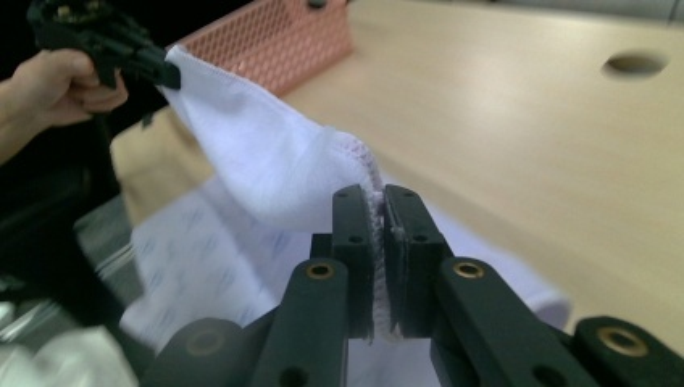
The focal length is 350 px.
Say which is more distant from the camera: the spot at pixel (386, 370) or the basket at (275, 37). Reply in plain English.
Between the spot at pixel (386, 370) and the basket at (275, 37), the object deeper in the scene is the basket at (275, 37).
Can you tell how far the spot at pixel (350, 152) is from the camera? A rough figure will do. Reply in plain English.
The spot at pixel (350, 152) is at a depth of 5 inches.
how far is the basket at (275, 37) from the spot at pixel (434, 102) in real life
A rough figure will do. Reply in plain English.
distance from the spot at pixel (434, 102) to the basket at (275, 37) is roughly 10 inches
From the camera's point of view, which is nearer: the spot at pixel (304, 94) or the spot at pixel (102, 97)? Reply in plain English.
Of the spot at pixel (304, 94) and the spot at pixel (102, 97), the lower depth value goes to the spot at pixel (102, 97).
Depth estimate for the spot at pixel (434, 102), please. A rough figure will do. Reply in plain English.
From the lens, the spot at pixel (434, 102) is about 16 inches away.
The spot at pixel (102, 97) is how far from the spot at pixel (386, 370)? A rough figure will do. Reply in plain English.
In the real scene, the spot at pixel (386, 370) and the spot at pixel (102, 97) are separated by 15 inches, point to point.
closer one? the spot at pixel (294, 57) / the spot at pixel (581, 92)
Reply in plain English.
For the spot at pixel (294, 57) versus the spot at pixel (581, 92), closer to the camera is the spot at pixel (581, 92).
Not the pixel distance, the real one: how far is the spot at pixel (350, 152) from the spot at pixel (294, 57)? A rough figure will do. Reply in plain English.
Straight-line distance, the spot at pixel (350, 152) to the spot at pixel (294, 57): 17 inches.
